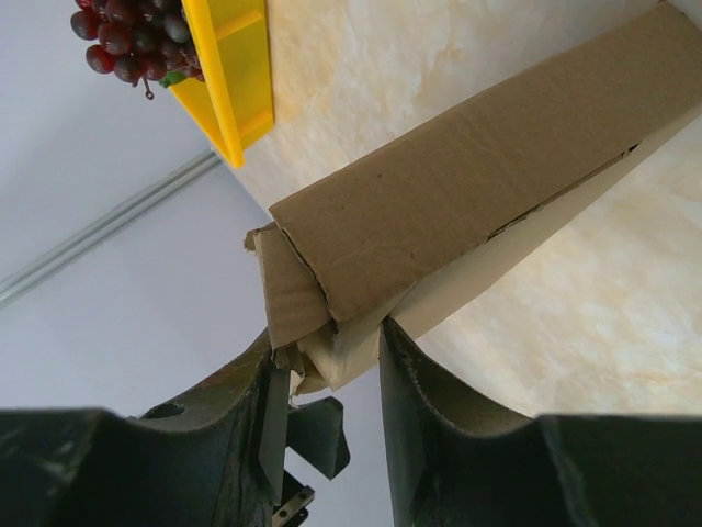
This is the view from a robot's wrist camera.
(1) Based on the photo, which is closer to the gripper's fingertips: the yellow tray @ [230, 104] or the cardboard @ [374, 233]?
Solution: the cardboard
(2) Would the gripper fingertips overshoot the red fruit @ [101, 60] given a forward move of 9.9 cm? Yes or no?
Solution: no
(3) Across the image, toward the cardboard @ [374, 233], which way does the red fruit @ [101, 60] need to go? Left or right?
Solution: right
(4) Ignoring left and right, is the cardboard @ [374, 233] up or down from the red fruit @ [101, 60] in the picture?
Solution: down
